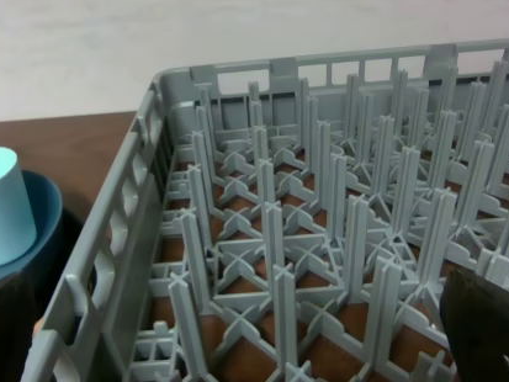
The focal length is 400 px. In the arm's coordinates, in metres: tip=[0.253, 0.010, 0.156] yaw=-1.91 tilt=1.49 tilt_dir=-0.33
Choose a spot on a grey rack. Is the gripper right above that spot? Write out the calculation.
Grey rack: pixel (112, 248)
Where the gripper would land: below the image
Error right in the image ≈ -0.094 m
Error up in the image ≈ 0.134 m
Image right, in the arm's axes = (cos(yaw), sin(yaw)) = (cos(-1.91), sin(-1.91)) = (-0.333, -0.943)
Image up, in the arm's axes = (-sin(yaw), cos(yaw)) = (0.943, -0.333)
Move = error right × image right + error up × image up = -0.094 × (-0.333, -0.943) + 0.134 × (0.943, -0.333) = (0.158, 0.044) m
Target = tip + move = (0.253, 0.010) + (0.158, 0.044) = (0.411, 0.054) m
Length of the move = √(0.158² + 0.044²) = 0.164 m
Lined up (within 0.02 m)? 0.164 ≥ 0.02, so no
